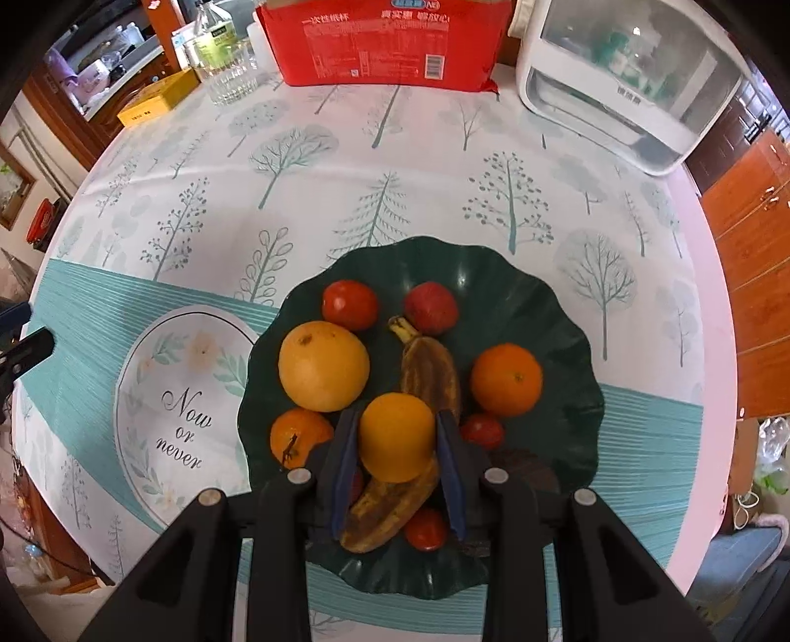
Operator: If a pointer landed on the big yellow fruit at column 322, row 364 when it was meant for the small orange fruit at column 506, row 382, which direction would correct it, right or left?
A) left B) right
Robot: B
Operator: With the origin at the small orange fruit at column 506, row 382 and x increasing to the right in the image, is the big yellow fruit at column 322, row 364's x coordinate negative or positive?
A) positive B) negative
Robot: B
